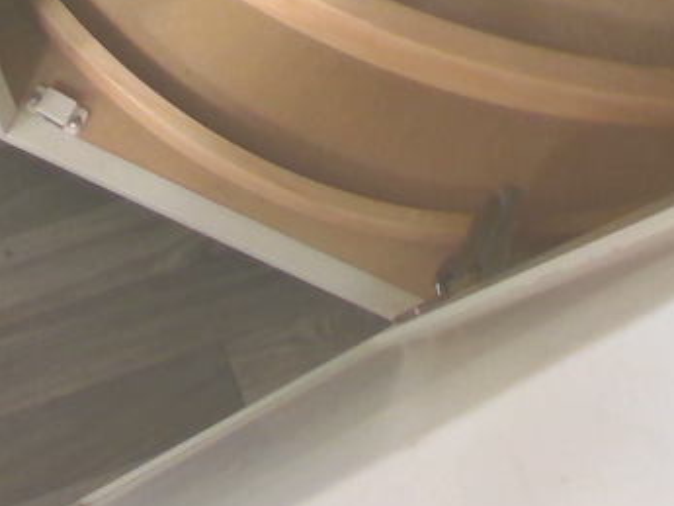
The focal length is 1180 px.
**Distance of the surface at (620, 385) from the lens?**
127 millimetres

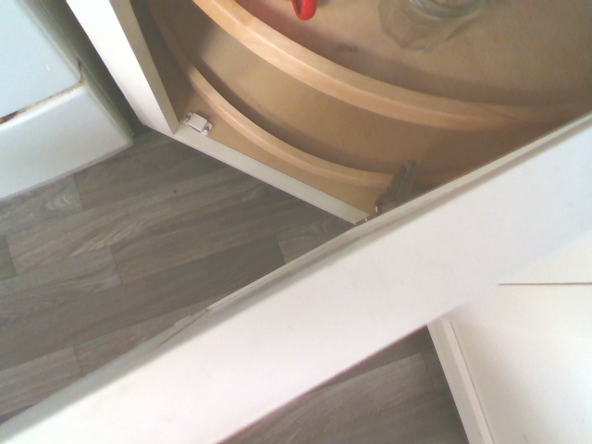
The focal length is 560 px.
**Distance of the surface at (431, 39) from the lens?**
492 millimetres

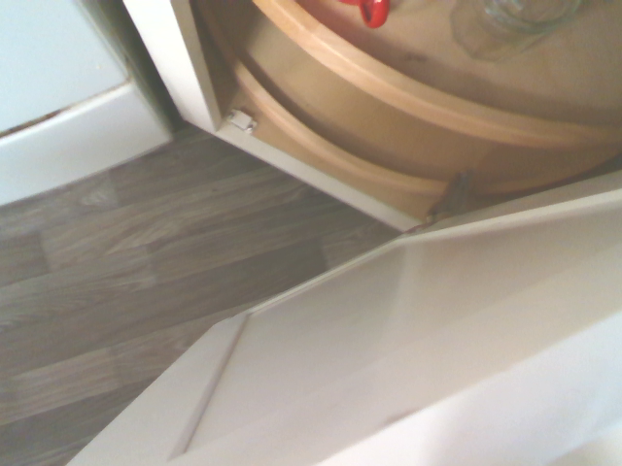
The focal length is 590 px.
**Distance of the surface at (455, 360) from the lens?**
149 millimetres

